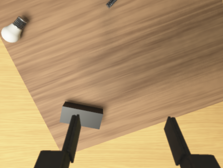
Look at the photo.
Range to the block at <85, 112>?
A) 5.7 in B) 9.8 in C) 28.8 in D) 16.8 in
B) 9.8 in
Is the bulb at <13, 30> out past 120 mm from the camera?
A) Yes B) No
A) Yes
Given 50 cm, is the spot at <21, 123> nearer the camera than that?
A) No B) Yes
B) Yes
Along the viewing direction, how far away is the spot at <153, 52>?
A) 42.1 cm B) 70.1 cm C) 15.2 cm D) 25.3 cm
D) 25.3 cm
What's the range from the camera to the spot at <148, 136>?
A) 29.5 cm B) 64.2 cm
A) 29.5 cm
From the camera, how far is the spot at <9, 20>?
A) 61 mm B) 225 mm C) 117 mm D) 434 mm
B) 225 mm
